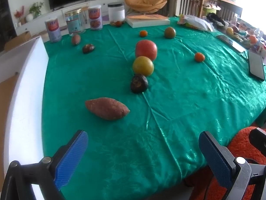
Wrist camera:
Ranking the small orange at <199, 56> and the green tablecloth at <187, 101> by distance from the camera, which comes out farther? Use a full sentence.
Of the small orange at <199, 56> and the green tablecloth at <187, 101>, the one sitting further away is the small orange.
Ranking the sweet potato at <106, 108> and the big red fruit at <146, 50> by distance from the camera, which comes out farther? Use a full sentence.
Of the sweet potato at <106, 108> and the big red fruit at <146, 50>, the one sitting further away is the big red fruit.
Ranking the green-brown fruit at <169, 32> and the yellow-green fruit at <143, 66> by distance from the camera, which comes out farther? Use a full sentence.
Of the green-brown fruit at <169, 32> and the yellow-green fruit at <143, 66>, the one sitting further away is the green-brown fruit.
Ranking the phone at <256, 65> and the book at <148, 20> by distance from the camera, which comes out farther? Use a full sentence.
Of the phone at <256, 65> and the book at <148, 20>, the one sitting further away is the book.
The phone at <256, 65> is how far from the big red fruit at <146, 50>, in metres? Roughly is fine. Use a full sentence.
The segment joining the big red fruit at <146, 50> and the phone at <256, 65> has a length of 0.45 metres.
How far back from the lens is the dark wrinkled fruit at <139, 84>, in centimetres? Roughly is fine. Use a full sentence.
The dark wrinkled fruit at <139, 84> lies at roughly 29 centimetres from the camera.
